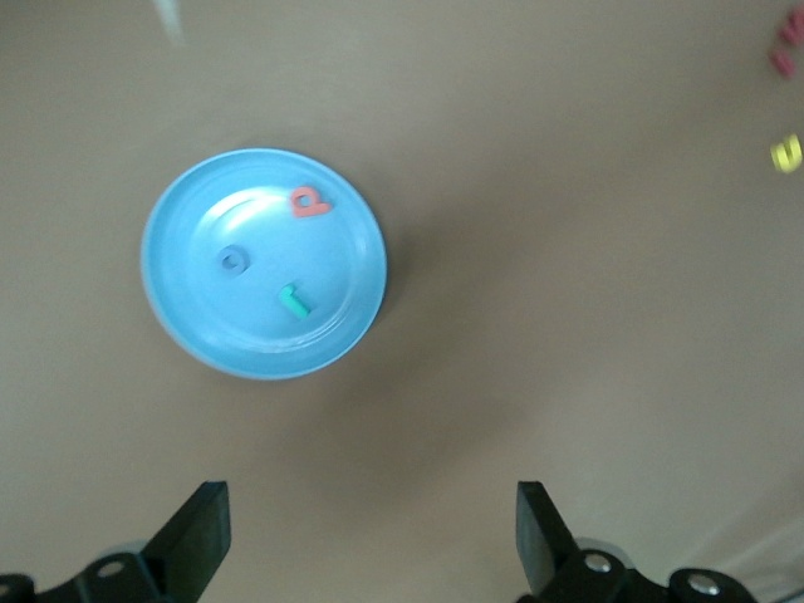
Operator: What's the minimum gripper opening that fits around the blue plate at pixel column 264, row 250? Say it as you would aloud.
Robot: Twenty centimetres
